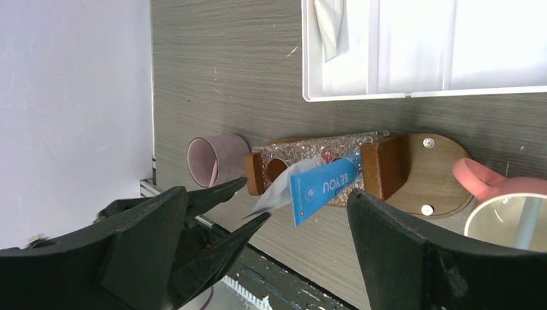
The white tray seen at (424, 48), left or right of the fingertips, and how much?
right 18 cm

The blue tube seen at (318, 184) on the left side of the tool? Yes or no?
no

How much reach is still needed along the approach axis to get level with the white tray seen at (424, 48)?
22 cm

